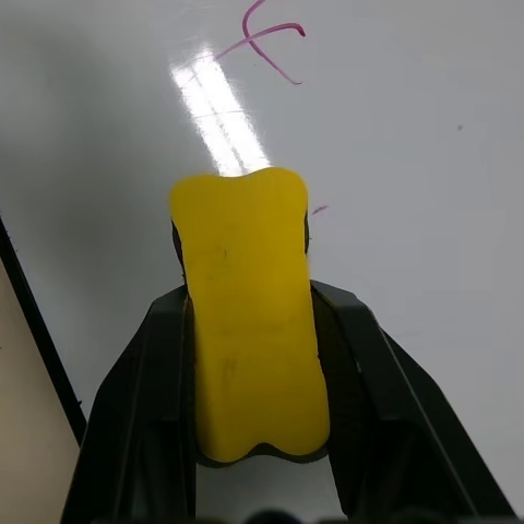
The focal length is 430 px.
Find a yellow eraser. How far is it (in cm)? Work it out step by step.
Location: (248, 317)
Opposite edges: (236, 177), (263, 448)
Span in the image = √((263 - 236)² + (448 - 177)²) = 272 px
True span ≈ 5.7 cm
Depth = focal length · true span / span in the image = 430 · 5.7 / 272 = 9.0 cm
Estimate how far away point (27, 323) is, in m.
0.129
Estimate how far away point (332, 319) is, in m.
0.077
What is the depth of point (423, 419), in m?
0.061
